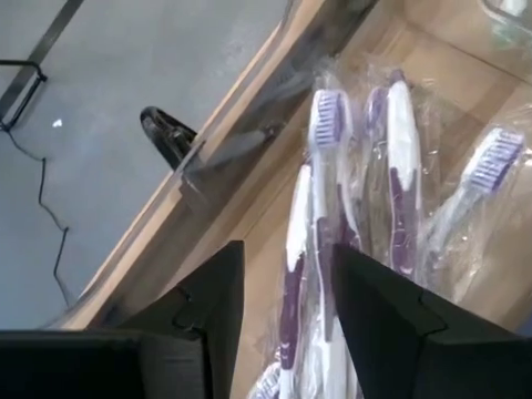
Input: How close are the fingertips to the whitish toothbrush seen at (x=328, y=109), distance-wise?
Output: around 4.4 inches
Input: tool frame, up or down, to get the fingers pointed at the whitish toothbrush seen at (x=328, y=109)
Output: up
